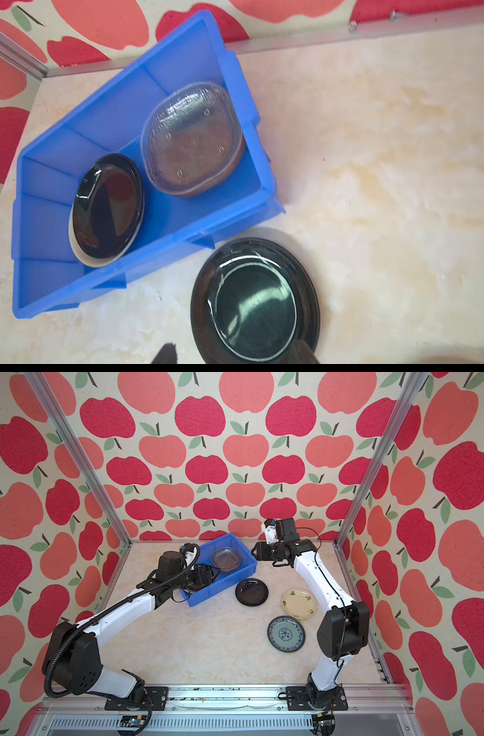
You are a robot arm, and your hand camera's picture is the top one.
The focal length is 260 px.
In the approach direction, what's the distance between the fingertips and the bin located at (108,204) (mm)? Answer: 312 mm
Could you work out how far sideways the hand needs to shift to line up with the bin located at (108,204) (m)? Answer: left: 0.193 m
